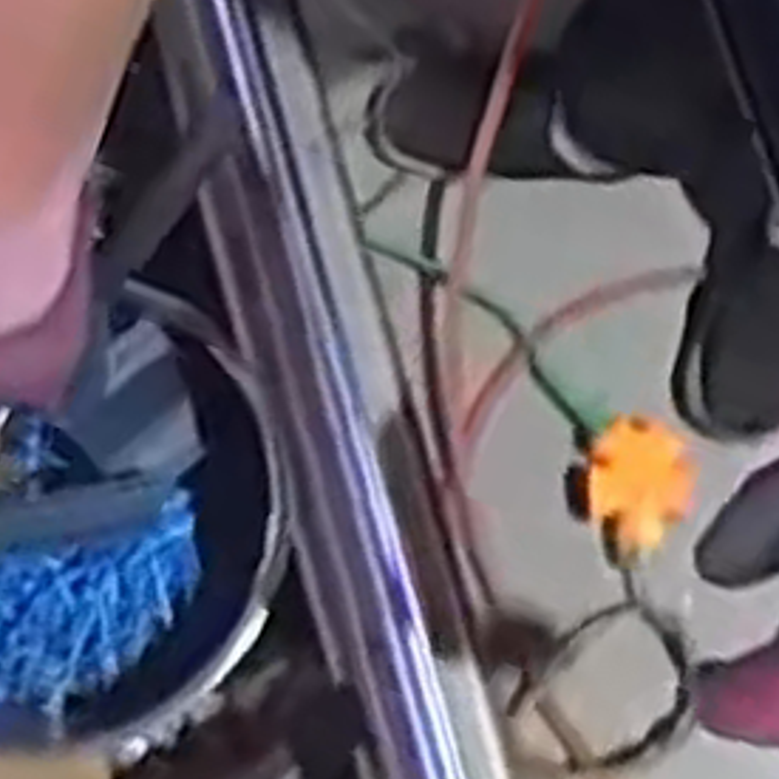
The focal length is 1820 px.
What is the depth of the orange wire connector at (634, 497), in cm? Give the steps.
Opposite edges: (630, 414), (630, 562)
True size ≈ 11.8 cm
Apparent size = 562 − 414 = 148 px
Distance from the camera = focal length × true size ÷ apparent size = 1820 × 11.8 ÷ 148 = 145.1 cm
